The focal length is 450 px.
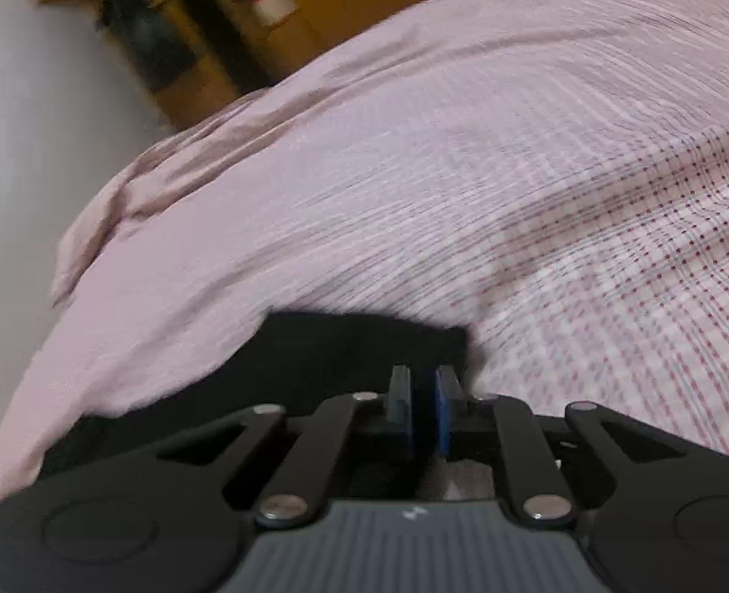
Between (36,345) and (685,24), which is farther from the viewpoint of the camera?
(36,345)

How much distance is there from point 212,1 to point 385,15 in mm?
1357

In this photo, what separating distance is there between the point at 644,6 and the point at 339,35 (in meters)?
2.37

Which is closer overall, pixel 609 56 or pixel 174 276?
pixel 609 56

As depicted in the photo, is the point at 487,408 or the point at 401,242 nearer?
the point at 487,408

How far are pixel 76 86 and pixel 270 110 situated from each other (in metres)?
2.52

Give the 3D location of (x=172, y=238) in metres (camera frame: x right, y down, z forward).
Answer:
(-0.312, -0.090, 0.675)

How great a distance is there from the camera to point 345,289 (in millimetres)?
276

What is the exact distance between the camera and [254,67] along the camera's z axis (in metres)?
2.86

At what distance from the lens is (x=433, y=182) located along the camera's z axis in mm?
309

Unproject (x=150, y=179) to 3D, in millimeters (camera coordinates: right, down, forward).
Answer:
(-519, -269, 967)

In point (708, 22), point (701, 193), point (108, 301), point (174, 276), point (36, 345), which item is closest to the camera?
point (701, 193)

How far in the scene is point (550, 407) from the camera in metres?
0.15

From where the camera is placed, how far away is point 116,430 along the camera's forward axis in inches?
13.27

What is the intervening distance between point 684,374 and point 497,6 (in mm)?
788

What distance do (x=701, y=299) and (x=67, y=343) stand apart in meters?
0.84

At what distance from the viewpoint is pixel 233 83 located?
2.71 meters

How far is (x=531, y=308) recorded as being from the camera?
18.8 cm

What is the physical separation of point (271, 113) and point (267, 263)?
0.58m

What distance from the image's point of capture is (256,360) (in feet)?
0.91

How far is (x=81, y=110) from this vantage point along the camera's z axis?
2329 millimetres

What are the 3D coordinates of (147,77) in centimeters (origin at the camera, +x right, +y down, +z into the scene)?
(-157.3, -148.7, 262.0)

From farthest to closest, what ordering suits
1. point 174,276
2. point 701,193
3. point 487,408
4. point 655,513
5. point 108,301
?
1. point 108,301
2. point 174,276
3. point 701,193
4. point 487,408
5. point 655,513
